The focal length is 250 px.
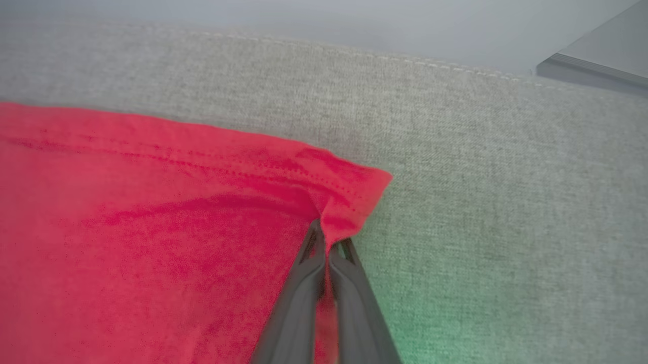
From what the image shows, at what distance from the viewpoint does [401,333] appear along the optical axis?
11.9cm

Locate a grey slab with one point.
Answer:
[598, 60]

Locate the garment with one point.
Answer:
(350, 202)
